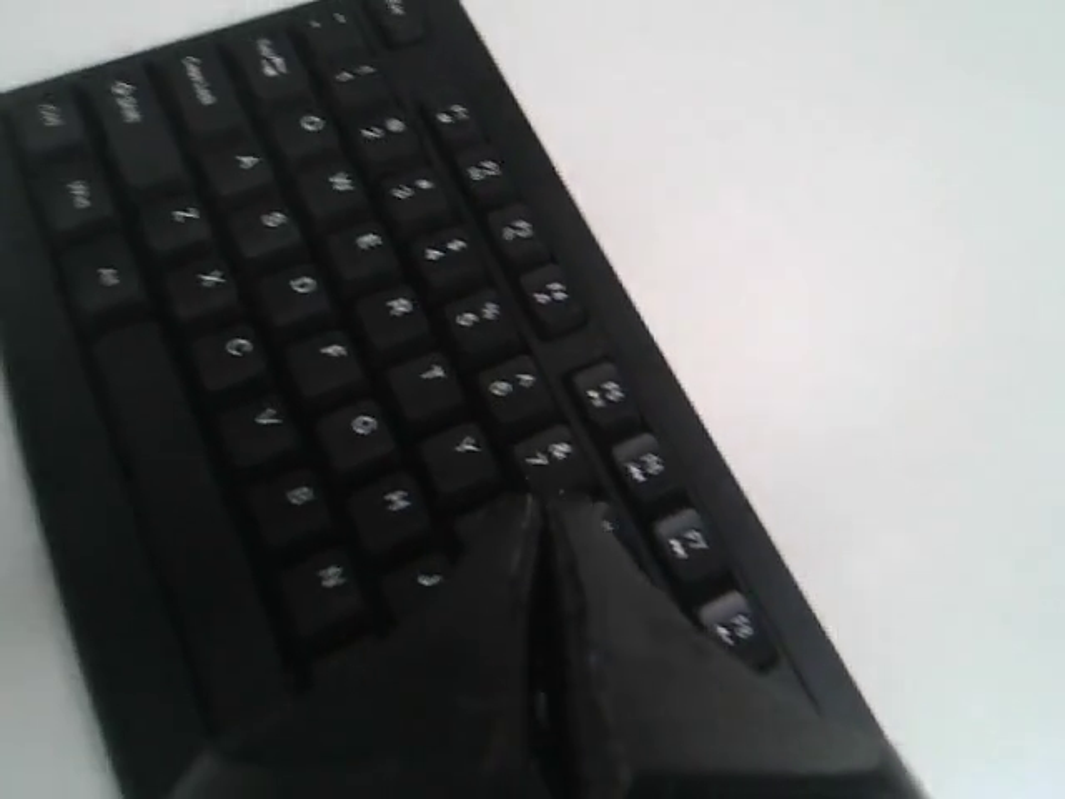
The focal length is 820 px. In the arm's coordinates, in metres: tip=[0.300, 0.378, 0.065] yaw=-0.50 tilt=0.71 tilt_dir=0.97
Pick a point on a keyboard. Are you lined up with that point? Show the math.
Keyboard: pixel (317, 312)
Spot straight below the gripper: (508, 619)
Gap right in the image: about -0.048 m
Gap up in the image: about 0.072 m
Image right, in the arm's axes = (cos(yaw), sin(yaw)) = (cos(-0.50), sin(-0.50)) = (0.878, -0.479)
Image up, in the arm's axes = (-sin(yaw), cos(yaw)) = (0.479, 0.878)
Move = gap right * image right + gap up * image up = -0.048 * (0.878, -0.479) + 0.072 * (0.479, 0.878) = (-0.008, 0.086) m
Goal = tip + move = (0.300, 0.378) + (-0.008, 0.086) = (0.292, 0.464) m
Length of the move = sqrt((-0.008)^2 + 0.086^2) = 0.086 m
Lined up (within 0.02 m)? 0.086 >= 0.02, so no
